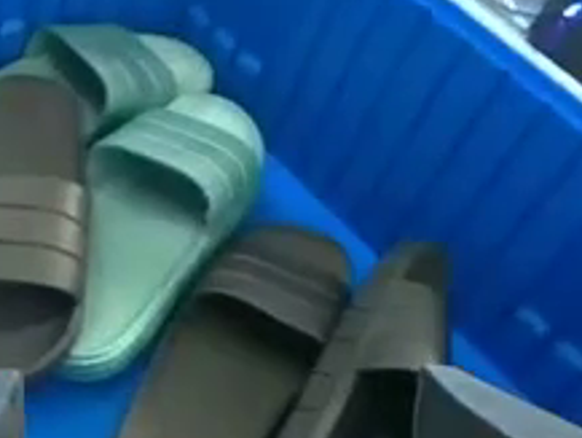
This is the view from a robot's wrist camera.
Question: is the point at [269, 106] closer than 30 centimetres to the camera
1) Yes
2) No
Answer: 2)

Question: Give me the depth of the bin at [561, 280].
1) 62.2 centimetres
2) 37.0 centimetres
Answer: 1)

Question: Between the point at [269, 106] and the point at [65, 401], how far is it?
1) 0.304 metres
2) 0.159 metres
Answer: 1)

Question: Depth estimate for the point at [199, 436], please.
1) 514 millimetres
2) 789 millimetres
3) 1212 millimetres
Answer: 1)

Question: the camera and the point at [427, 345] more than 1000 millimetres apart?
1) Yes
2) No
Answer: 2)

